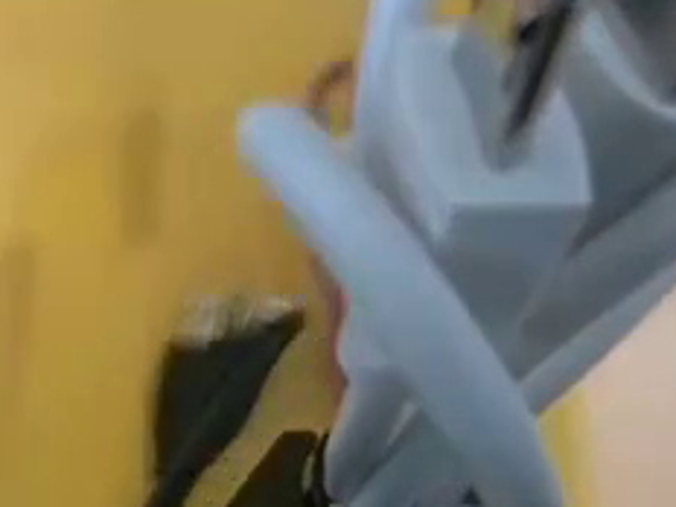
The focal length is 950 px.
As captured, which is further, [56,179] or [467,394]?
[56,179]

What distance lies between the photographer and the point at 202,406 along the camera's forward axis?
214 millimetres

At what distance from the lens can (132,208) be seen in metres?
0.226

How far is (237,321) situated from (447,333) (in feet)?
0.508

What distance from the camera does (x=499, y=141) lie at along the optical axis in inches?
2.66

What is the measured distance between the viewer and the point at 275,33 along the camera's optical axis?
234 millimetres

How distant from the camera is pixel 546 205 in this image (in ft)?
0.215

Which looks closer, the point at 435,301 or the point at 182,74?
the point at 435,301

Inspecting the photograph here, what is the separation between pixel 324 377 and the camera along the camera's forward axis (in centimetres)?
21.7

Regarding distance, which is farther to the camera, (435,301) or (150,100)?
(150,100)

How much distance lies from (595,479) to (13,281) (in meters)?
0.144

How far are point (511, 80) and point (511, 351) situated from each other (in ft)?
0.073

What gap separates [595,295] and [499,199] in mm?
14

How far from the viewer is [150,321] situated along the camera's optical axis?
0.726 feet

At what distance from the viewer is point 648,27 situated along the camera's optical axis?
66 mm

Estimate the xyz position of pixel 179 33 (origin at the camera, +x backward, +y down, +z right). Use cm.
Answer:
(-23.4, -5.4, -4.0)

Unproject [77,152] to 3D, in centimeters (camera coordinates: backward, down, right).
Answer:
(-22.8, -2.5, -6.4)

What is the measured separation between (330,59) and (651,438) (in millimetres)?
116

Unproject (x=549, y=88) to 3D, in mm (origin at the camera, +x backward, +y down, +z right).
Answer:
(-67, -11, 14)

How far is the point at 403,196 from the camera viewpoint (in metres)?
0.071
